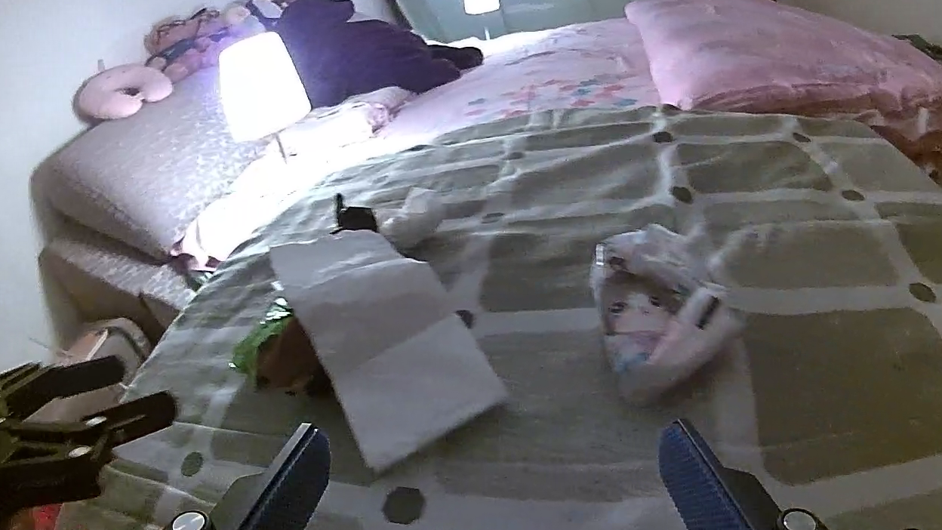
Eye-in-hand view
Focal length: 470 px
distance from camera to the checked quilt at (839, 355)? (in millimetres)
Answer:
157mm
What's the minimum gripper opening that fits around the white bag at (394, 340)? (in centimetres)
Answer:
6.1cm
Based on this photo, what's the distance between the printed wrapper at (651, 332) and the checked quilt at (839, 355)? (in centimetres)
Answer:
9.0cm
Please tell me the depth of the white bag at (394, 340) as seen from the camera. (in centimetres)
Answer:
18.8cm
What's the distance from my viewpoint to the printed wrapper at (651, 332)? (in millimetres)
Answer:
165mm
